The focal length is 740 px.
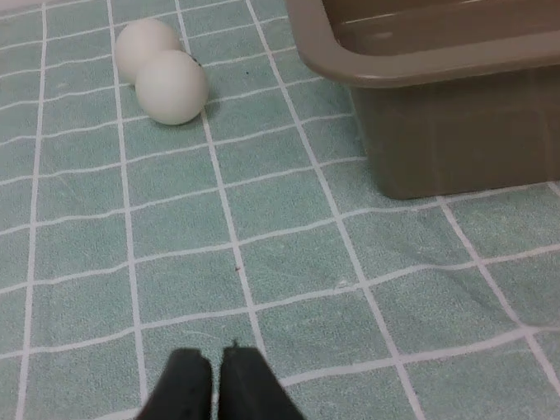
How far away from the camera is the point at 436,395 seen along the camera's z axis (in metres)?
0.268

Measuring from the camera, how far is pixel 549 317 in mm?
291

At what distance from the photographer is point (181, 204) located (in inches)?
14.01

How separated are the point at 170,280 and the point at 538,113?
163mm

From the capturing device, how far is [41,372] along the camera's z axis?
0.286 metres

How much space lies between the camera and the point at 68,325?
0.306 meters

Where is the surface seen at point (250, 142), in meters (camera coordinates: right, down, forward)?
(-0.016, -0.035, 0.389)

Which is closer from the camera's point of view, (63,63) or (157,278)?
(157,278)

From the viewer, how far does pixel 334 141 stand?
38.2cm

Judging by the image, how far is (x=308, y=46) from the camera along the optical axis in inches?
11.16

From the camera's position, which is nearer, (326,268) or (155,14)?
(326,268)

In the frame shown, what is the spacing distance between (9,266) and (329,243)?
14.7 cm

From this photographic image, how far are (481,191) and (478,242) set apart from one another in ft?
0.107

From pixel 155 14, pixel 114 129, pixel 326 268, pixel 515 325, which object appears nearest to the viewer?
pixel 515 325

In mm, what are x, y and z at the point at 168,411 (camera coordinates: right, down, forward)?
(-14, 25, 92)

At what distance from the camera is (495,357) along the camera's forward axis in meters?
0.278

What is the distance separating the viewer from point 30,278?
0.326m

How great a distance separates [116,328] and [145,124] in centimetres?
14.8

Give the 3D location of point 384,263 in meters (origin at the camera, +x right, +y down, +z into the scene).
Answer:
(0.043, 0.022, 0.317)

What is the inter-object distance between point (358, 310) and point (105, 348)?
10.2 cm

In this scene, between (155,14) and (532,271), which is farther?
(155,14)

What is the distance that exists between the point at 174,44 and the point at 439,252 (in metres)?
0.202

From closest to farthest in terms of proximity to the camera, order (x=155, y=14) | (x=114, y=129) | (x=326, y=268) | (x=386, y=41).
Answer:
(x=326, y=268)
(x=114, y=129)
(x=386, y=41)
(x=155, y=14)
